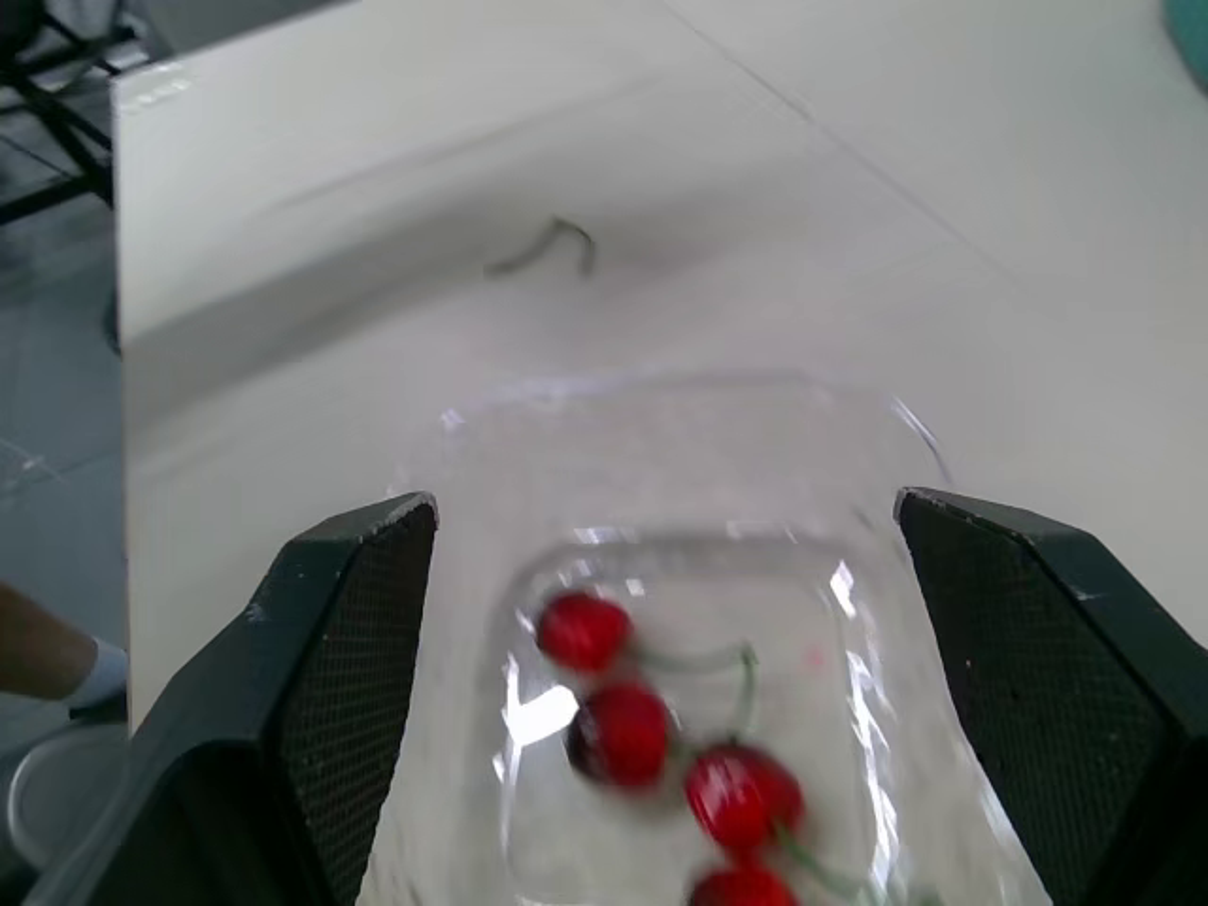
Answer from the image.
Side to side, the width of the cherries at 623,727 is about 0.02 meters.
